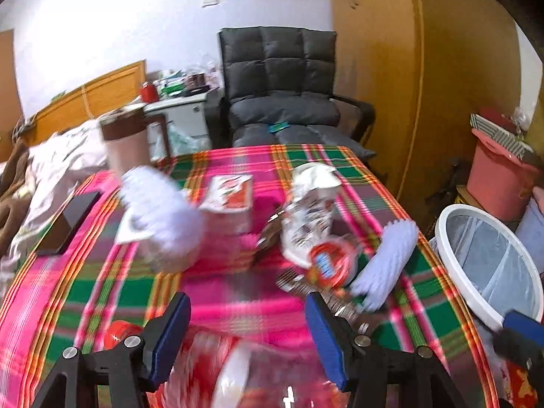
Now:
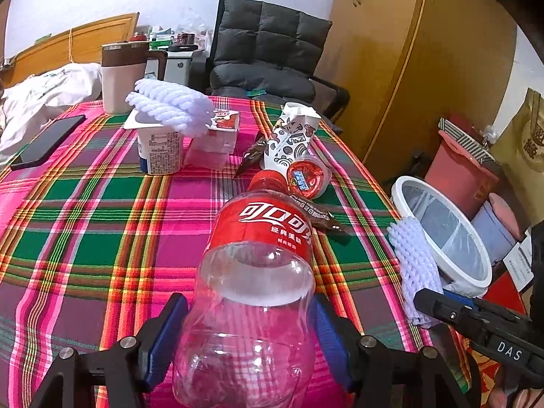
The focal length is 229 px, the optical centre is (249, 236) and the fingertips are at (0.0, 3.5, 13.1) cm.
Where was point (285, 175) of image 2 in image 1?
[306, 263]
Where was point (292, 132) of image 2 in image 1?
[309, 207]
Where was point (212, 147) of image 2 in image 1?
[224, 230]
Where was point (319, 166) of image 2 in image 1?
[343, 246]
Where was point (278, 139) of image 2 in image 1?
[294, 216]
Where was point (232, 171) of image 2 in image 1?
[248, 259]
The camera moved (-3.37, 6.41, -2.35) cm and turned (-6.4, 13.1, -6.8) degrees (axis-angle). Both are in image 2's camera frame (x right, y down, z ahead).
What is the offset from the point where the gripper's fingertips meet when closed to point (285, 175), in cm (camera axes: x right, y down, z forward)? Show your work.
Same point in image 1: (306, 263)
Lens distortion: small
Without the rotation = (306, 263) rotated by (6.4, -13.1, 6.8) degrees = (250, 240)
Disparity in y = 240 - 175 = 65 px
Pixels from centre = 240 - 236 = 4 px
Depth = (focal length · move down - pixels from centre · move ahead) / disparity = (229 · 6.41 - 4 · (-2.35)) / 65 = (1467.89 - (-9.4)) / 65 = 1477.29 / 65 = 22.7 cm
Right of the camera ≈ 3.7 cm
Down from the camera ≈ -6.2 cm
From the fingertips = (right, down, depth) - fingertips = (3.7, -6.2, 22.7) - (0.0, 3.5, 13.1) = (3.7, -9.7, 9.6) cm
Between the fingers? no
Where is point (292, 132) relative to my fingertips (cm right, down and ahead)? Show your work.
Same point in image 1: (309, 207)
Lens distortion: too large to triangulate
Depth by eye ≈ 21.3 cm
Right of the camera ≈ 4.4 cm
Down from the camera ≈ -10.5 cm
From the fingertips = (right, down, depth) - fingertips = (4.4, -10.5, 21.3) - (0.0, 3.5, 13.1) = (4.4, -14.0, 8.2) cm
Between the fingers? no
